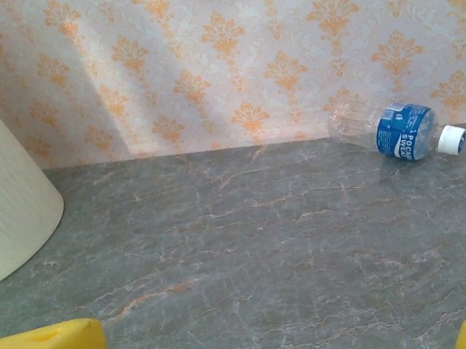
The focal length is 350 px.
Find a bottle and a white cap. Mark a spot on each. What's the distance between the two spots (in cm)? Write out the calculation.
Bottle: at (405, 132), depth ~ 39.5 cm
White cap: at (451, 141), depth ~ 38.2 cm
Difference in the image plane ~ 4.7 cm
Depth difference = 39.5 - 38.2 = 1.3 cm
Distance = sqrt(difference in the image plane**2 + depth difference**2) = sqrt(4.7**2 + 1.3**2) = 4.9 cm
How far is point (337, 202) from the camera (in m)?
0.414
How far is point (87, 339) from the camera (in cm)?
8.5
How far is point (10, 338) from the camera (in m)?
0.078
